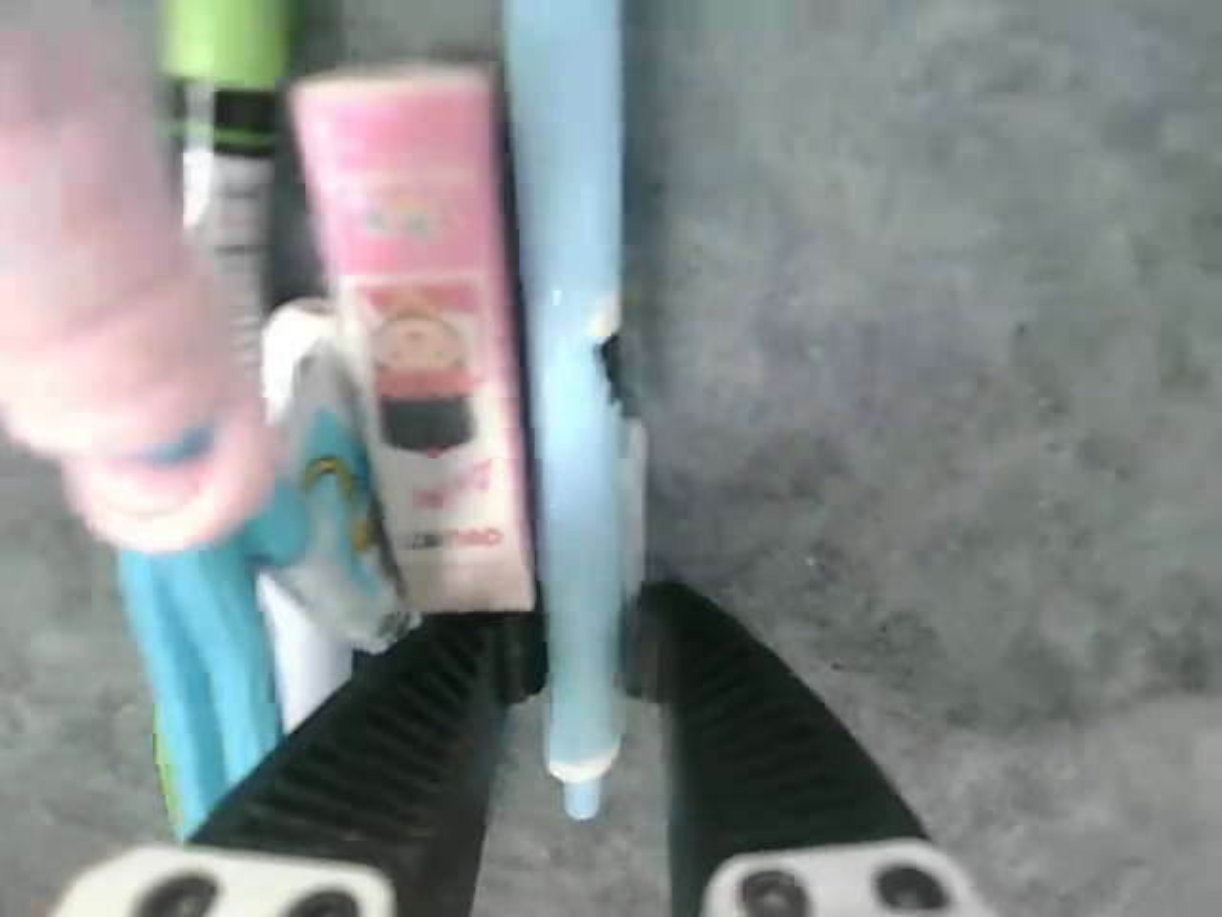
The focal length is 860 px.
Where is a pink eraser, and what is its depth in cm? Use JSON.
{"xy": [396, 142], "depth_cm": 7.8}
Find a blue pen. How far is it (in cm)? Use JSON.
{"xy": [562, 42], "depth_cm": 8.0}
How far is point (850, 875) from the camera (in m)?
0.076
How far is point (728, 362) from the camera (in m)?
0.104
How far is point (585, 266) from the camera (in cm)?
8.9
